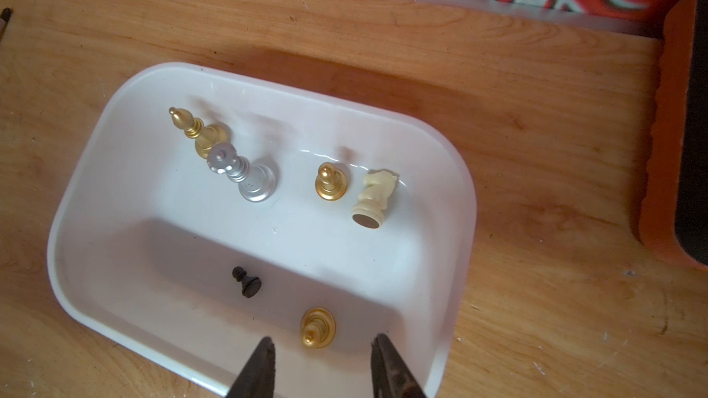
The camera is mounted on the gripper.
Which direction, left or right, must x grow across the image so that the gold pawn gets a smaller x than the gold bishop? left
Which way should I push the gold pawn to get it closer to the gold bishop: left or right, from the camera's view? left
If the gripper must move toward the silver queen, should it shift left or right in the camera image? left
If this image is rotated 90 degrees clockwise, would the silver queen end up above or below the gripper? above
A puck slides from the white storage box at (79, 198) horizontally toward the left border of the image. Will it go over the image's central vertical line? no
